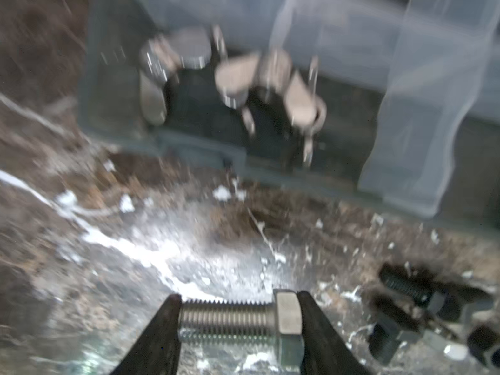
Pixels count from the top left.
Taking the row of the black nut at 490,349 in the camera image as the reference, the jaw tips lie above it.
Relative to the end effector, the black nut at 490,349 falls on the right.
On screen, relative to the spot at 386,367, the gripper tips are higher.
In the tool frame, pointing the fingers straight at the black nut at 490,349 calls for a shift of 16.7cm right and 6.8cm down.
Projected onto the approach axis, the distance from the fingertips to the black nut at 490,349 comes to 2.0cm.
